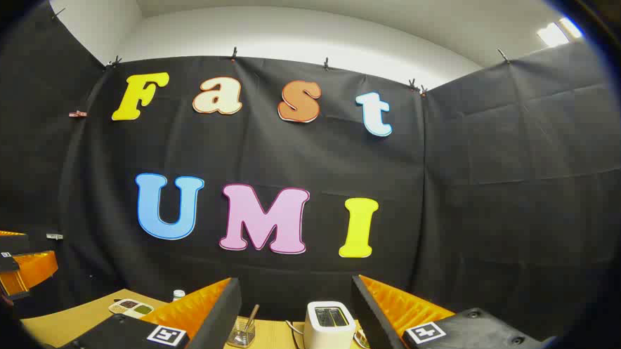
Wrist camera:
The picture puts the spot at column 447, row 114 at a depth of 1134 millimetres.
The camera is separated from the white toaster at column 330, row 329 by 483 millimetres.
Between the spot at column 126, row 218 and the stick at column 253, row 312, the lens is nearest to the stick at column 253, row 312.
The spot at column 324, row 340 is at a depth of 464 millimetres.
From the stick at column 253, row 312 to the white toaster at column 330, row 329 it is 284 millimetres.
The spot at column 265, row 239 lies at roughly 943 millimetres from the camera.
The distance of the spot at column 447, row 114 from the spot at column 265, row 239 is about 1272 millimetres.
